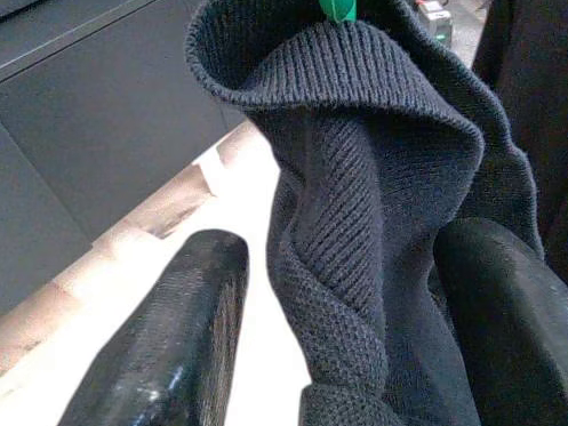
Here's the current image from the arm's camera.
Looking through the camera, the knit collar @ <367, 236> is about 73 mm away.
Between the knit collar @ <367, 236> and the spot at <103, 217>, the distance is 890 mm.
The distance of the spot at <557, 7> from the spot at <14, 319> is about 1155 mm.
The spot at <14, 319> lies at roughly 1065 mm from the camera.
